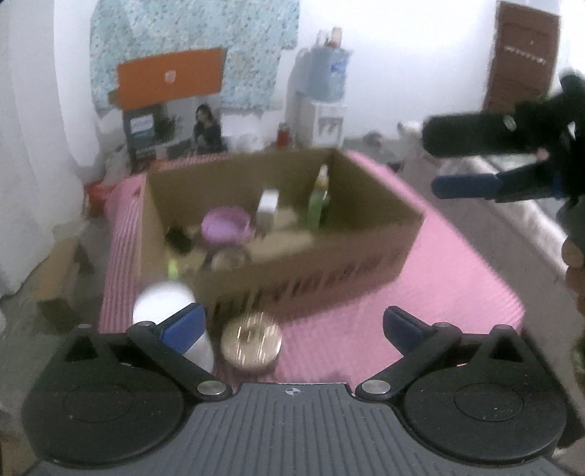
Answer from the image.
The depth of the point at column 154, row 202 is 36 centimetres.
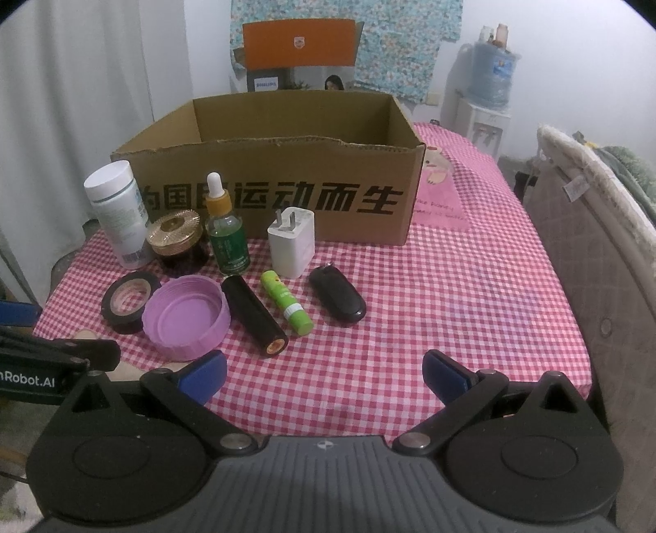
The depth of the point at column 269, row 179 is 25 centimetres.
